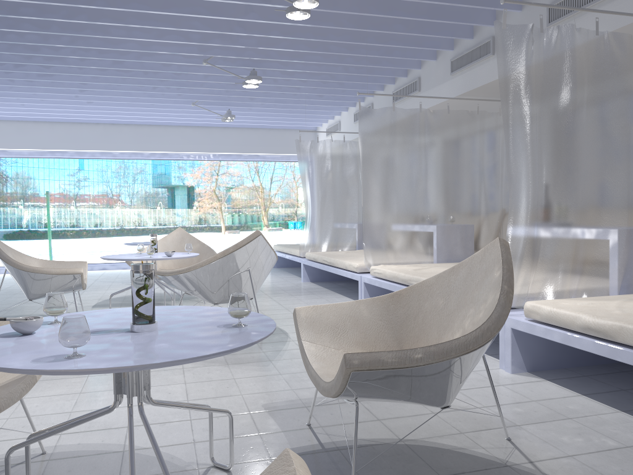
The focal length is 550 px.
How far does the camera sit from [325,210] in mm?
7271

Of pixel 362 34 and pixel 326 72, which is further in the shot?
pixel 326 72

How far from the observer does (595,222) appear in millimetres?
3118

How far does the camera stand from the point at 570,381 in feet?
9.02

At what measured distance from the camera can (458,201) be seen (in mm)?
5335

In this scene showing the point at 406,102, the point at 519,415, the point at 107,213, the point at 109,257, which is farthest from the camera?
the point at 107,213

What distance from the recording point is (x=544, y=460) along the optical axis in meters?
1.88

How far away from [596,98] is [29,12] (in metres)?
4.16

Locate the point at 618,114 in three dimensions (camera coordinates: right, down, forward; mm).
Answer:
(1693, -691, 3073)

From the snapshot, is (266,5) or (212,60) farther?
(212,60)

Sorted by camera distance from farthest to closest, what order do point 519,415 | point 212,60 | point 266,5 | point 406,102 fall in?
point 406,102, point 212,60, point 266,5, point 519,415

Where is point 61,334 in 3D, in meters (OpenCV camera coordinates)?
(-0.56, 0.22, 1.21)

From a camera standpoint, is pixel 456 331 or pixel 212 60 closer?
pixel 456 331

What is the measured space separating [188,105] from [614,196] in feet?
20.8

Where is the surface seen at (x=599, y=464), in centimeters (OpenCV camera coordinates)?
(95, 76, 184)

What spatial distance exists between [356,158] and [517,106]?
4.43 m

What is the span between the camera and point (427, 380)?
5.19 ft

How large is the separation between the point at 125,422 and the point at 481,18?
4149 mm

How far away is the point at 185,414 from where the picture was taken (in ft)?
7.75

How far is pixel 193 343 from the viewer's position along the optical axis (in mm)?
1355

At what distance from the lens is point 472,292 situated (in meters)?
1.99

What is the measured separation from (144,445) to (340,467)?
2.47ft

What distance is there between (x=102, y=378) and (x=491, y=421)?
1.98 m
